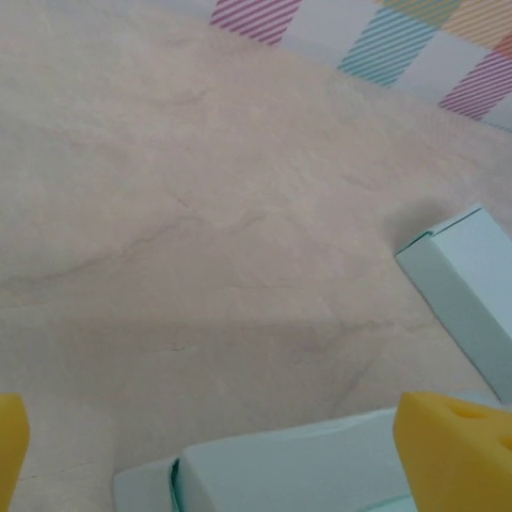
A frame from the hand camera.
Q: Along the gripper's axis, how far is the teal paper box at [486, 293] ahead of the jaws? (in cm) No need to be exact.
A: 22 cm
Q: I need to line up with the teal paper box. How far sideways? (in cm) No need to be exact.
A: right: 23 cm
